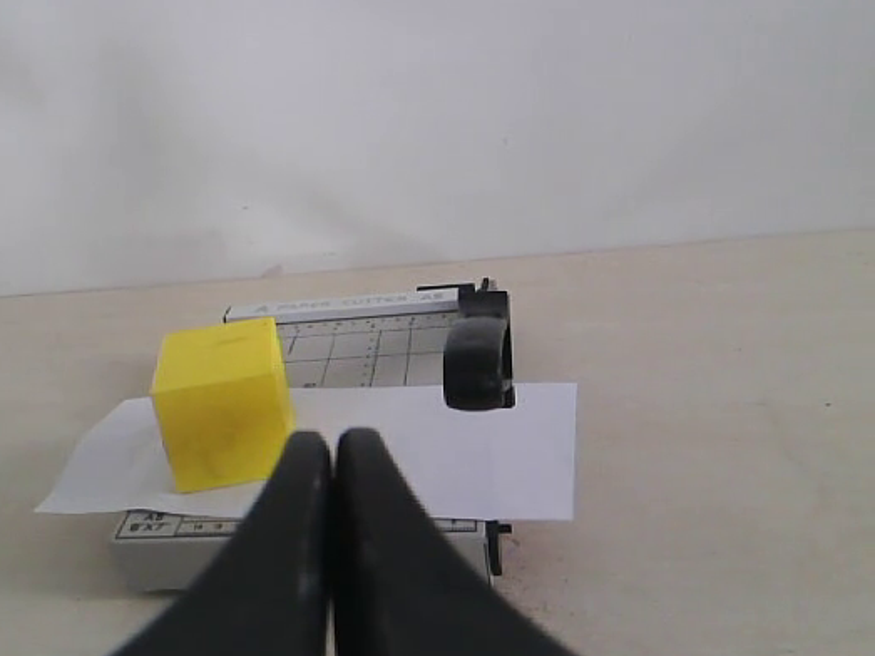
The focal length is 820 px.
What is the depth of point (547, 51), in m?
0.604
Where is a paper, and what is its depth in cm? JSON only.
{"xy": [482, 466], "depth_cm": 39.2}
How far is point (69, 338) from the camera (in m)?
0.692
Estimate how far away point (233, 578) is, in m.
0.078
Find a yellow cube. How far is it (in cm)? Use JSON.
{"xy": [218, 390], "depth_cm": 39.0}
